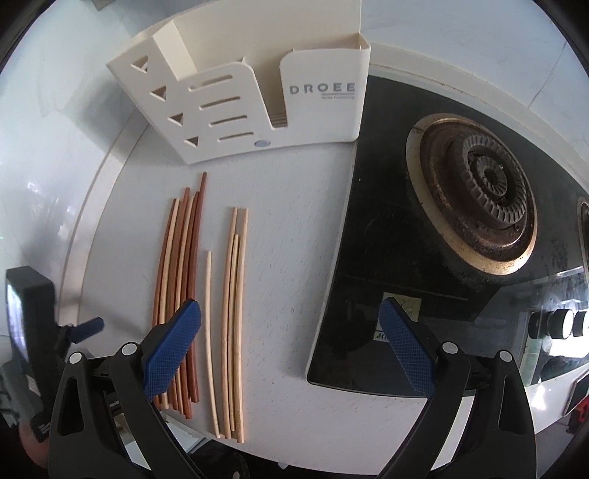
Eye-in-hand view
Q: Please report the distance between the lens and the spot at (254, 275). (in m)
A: 0.205m.
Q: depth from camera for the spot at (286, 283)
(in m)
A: 0.199m.
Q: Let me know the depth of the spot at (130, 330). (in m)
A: 0.203m.
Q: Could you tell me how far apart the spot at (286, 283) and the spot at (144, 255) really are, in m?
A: 0.174m.
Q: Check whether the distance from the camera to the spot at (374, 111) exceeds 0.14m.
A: Yes.
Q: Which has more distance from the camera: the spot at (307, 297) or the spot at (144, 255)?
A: The spot at (144, 255).
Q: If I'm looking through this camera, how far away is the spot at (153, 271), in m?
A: 0.221m.
